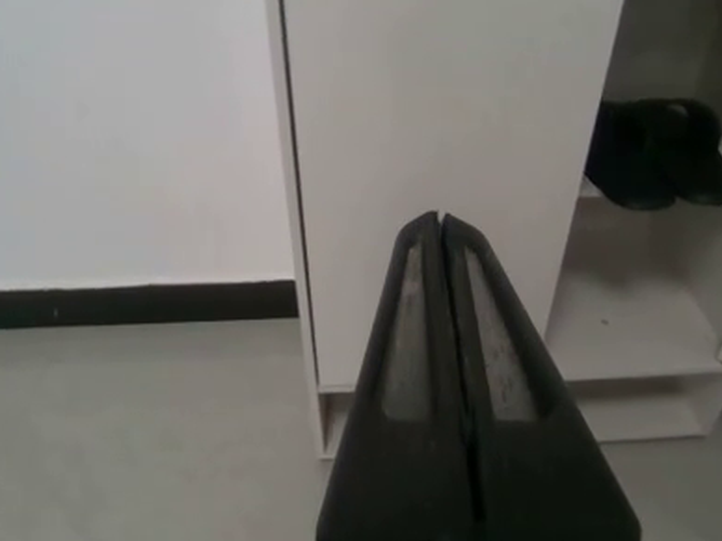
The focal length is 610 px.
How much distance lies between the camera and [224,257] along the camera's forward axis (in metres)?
0.851

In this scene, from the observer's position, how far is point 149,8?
0.645 metres

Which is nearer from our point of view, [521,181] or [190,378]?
[521,181]

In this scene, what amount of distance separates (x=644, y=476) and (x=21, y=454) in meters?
0.767

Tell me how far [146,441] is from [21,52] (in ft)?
1.553

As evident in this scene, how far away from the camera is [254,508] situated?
2.330 ft

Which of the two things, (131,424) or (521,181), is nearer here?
(521,181)

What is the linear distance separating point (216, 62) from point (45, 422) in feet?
1.663

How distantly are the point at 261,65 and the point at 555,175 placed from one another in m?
0.364

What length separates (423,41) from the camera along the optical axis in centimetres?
41.2

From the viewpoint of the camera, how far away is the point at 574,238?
823mm

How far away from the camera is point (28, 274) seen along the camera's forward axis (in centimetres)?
84.9

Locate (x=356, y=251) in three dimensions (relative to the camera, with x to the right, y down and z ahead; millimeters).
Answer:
(-4, -16, 522)

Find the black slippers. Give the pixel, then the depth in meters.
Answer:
(663, 153), 0.610 meters

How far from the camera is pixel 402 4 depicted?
396 mm

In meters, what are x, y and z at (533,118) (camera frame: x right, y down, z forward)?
(0.132, -0.117, 0.458)

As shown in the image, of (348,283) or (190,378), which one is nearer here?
(348,283)

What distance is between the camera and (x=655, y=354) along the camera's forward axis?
2.285 ft
